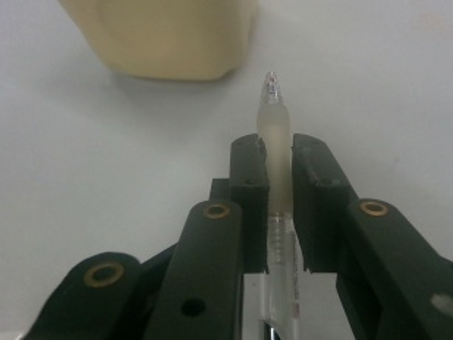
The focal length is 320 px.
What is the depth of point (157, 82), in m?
0.177
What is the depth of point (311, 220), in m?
0.080
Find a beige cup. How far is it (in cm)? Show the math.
Position in the image: (163, 32)
Opposite edges: (84, 34), (248, 34)
Span in the image = 248 - 84 = 164 px
Actual span ≈ 7.7 cm
Depth = focal length · actual span / span in the image = 320 · 7.7 / 164 = 15.0 cm
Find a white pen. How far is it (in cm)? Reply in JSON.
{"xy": [277, 282], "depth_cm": 9.1}
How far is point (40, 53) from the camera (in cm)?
19.7
